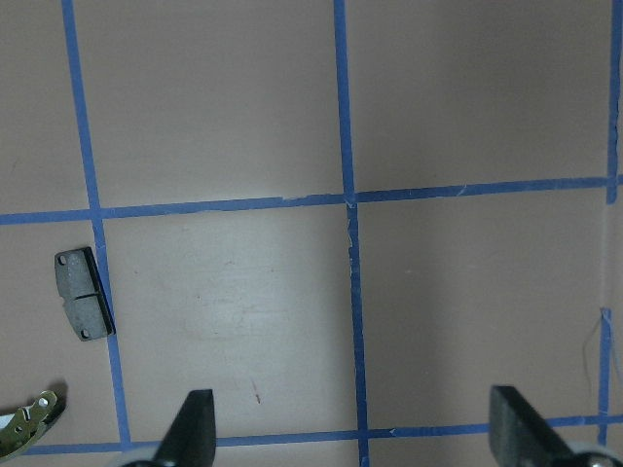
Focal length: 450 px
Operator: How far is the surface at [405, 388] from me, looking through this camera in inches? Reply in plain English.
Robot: Maybe 17.6 inches.
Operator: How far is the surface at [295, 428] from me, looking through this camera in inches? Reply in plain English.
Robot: Maybe 17.9 inches.
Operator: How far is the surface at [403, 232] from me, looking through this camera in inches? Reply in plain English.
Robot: Maybe 16.7 inches.
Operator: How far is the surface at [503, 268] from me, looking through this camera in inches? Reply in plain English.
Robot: Maybe 16.9 inches.
